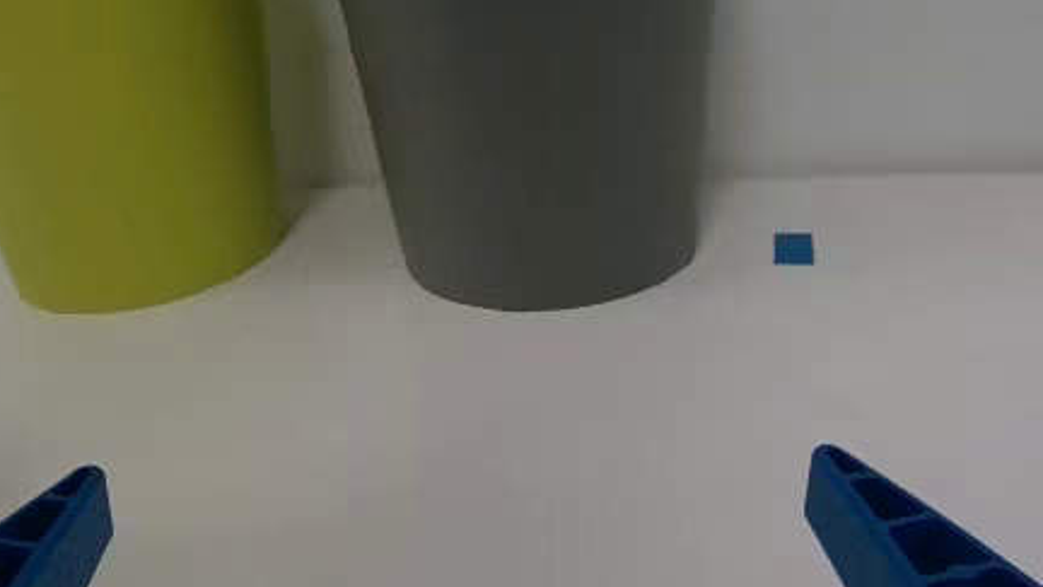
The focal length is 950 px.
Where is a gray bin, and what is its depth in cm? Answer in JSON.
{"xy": [529, 22], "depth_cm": 38.9}
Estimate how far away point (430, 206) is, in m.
0.450
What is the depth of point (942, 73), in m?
0.538
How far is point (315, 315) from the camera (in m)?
0.471
